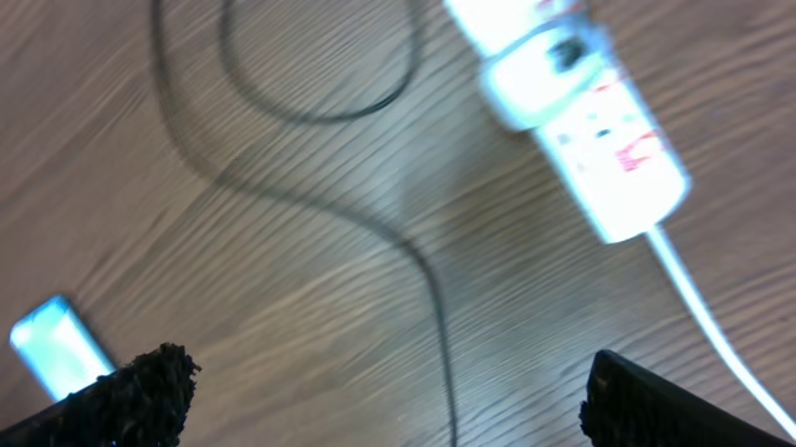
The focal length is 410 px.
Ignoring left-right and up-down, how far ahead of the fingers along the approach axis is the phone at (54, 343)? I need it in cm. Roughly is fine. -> 22
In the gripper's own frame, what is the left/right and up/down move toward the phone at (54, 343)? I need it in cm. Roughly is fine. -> left by 32 and down by 19
